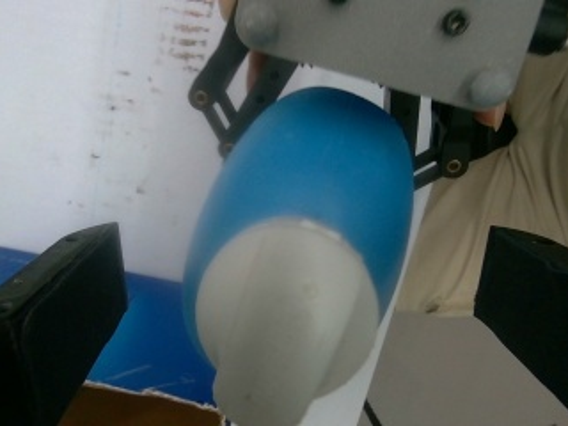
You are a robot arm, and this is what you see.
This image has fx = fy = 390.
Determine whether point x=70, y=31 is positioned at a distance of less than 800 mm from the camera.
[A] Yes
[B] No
A
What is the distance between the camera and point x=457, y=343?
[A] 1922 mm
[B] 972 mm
B
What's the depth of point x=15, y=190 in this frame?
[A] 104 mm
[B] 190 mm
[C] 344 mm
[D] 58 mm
C
